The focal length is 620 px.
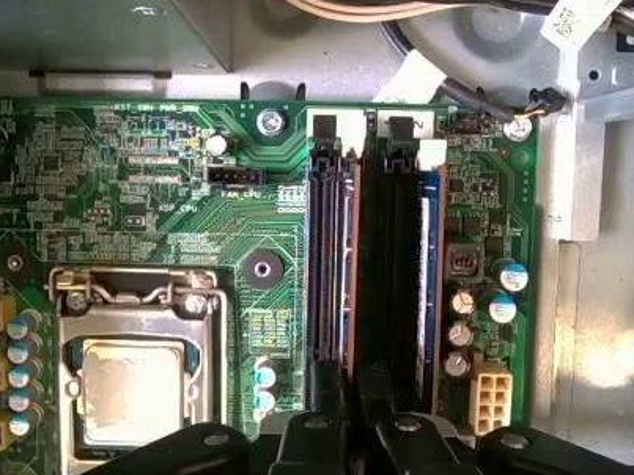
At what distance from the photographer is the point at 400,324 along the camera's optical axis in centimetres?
16.5

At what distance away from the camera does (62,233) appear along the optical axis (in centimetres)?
18.4

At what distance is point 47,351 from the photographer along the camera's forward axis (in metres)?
0.186

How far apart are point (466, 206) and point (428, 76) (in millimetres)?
40

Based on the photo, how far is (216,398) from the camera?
0.612 feet

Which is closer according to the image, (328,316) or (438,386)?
(328,316)

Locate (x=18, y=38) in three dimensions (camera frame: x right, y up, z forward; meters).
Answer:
(-0.070, 0.046, 0.141)

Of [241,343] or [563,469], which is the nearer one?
[563,469]

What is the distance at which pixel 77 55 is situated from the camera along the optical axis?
0.160 m

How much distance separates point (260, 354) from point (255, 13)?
0.340 feet

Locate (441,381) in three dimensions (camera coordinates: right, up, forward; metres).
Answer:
(0.035, -0.041, 0.180)

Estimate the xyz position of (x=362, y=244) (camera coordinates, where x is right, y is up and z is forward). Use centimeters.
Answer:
(1.2, -0.2, 16.6)

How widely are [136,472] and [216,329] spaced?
8.6 cm

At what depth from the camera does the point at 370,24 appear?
7.38 inches

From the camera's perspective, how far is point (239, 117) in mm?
181

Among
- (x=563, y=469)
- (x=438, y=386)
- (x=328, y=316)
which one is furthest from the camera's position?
(x=438, y=386)

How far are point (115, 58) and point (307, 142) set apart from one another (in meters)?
0.058

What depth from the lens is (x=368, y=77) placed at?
189 mm

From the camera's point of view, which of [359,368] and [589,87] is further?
[589,87]

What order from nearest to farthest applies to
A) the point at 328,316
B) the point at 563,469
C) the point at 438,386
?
the point at 563,469
the point at 328,316
the point at 438,386

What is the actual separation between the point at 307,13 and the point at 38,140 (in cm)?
8.9

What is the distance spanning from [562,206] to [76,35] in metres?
0.145

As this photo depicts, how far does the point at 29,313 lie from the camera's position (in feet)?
0.604
